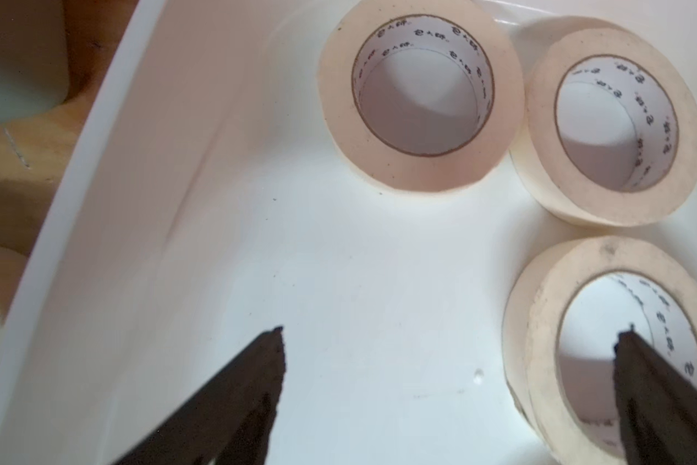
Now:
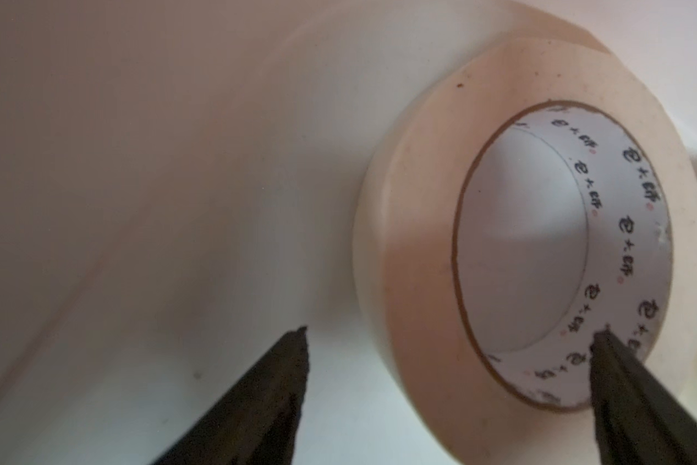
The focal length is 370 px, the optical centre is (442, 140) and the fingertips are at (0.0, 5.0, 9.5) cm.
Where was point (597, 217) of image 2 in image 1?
[472, 78]
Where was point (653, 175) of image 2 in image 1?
[469, 36]
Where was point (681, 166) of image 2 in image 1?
[490, 27]
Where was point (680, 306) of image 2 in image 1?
[503, 96]
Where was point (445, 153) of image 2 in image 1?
[342, 60]
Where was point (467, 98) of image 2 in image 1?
[344, 33]
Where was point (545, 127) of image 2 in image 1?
[418, 39]
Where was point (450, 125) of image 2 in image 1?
[341, 48]
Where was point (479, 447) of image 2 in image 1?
[389, 175]
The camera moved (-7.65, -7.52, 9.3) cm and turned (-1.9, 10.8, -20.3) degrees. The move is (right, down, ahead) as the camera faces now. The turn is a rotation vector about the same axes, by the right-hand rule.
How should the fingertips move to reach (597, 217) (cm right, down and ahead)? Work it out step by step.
Same point in image 1: (472, 78)
Lens distortion: small
Corrected for the turn = (472, 78) rotated by (1.9, -10.8, 20.3) degrees = (425, 68)
Disparity in x = 425 - 597 = -172 px
Pixels from centre = 425 - 442 = -17 px
Depth = (focal length * move right - pixels from centre * move ahead) / disparity = (370 * (-7.65) - (-17) * 9.3) / (-172) = (-2830.5 - (-158.1)) / (-172) = -2672.4 / (-172) = 15.5 cm
Right of the camera: about 6.5 cm
Down from the camera: about 3.0 cm
From the fingertips = (right, down, depth) - fingertips = (6.5, 3.0, 15.5) - (0.0, 5.0, 9.5) = (6.5, -2.0, 6.0) cm
Between the fingers? no
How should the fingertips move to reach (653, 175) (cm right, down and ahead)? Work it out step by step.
Same point in image 1: (469, 36)
Lens distortion: small
Corrected for the turn = (469, 36) rotated by (1.9, -10.8, 20.3) degrees = (437, 27)
Disparity in x = 437 - 653 = -216 px
Pixels from centre = 437 - 442 = -5 px
Depth = (focal length * move right - pixels from centre * move ahead) / disparity = (370 * (-7.65) - (-5) * 9.3) / (-216) = (-2830.5 - (-46.5)) / (-216) = -2784 / (-216) = 12.9 cm
Right of the camera = (x - centre x) * depth / focal length = (653 - 442) * 12.9 / 370 = 7.4 cm
Down from the camera = (y - centre y) * depth / focal length = (175 - 140) * 12.9 / 370 = 1.2 cm
From the fingertips = (right, down, depth) - fingertips = (7.4, 1.2, 12.9) - (0.0, 5.0, 9.5) = (7.4, -3.8, 3.4) cm
Between the fingers? no
